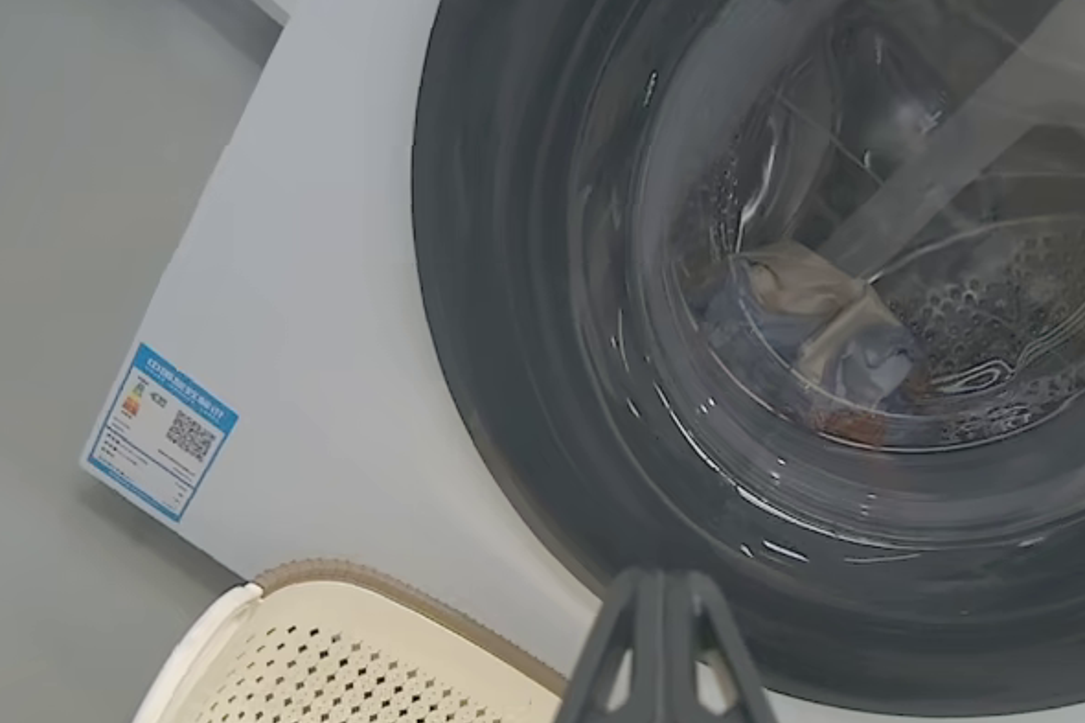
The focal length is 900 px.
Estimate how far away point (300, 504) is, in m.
0.49
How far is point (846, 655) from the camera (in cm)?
45.8
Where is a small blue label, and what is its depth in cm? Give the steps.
Pixel: (162, 433)
Edge pixels: (109, 404), (211, 464)
Span in pixels = sqrt((211 - 109)^2 + (464 - 404)^2) = 118 px
Real span: about 6.3 cm
Depth = focal length * real span / span in pixels = 900 * 6.3 / 118 = 48.1 cm
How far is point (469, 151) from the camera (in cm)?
37.0
